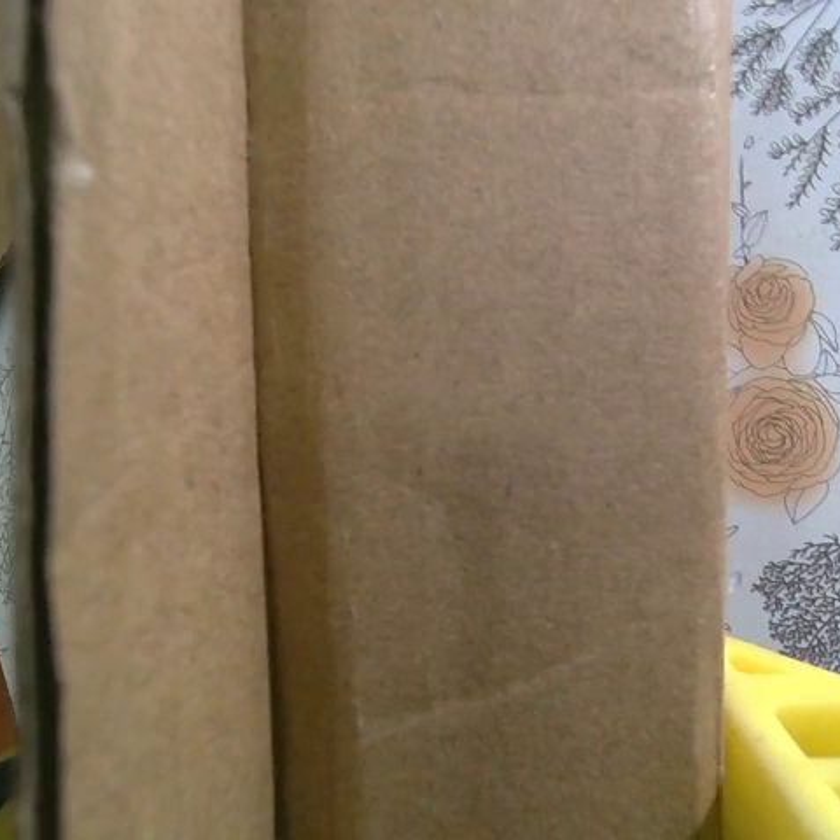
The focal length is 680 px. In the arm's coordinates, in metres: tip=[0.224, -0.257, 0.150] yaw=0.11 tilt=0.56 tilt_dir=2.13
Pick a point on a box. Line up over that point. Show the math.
Box: pixel (457, 438)
Spot straight below the gripper: (510, 670)
Error right in the image ≈ 0.006 m (as if seen from straight overhead; perspective puts the point's pixel left of the landing spot)
Error up in the image ≈ 0.032 m
Image right, in the arm's axes = (cos(yaw), sin(yaw)) = (cos(0.11), sin(0.11)) = (0.994, 0.110)
Image up, in the arm's axes = (-sin(yaw), cos(yaw)) = (-0.110, 0.994)
Move = error right * image right + error up * image up = 0.006 * (0.994, 0.110) + 0.032 * (-0.110, 0.994) = (0.002, 0.032) m
Target = tip + move = (0.224, -0.257) + (0.002, 0.032) = (0.226, -0.225) m
Distance to move = sqrt(0.002^2 + 0.032^2) = 0.032 m
Lined up to begin with (within 0.02 m)? 0.032 >= 0.02, so no
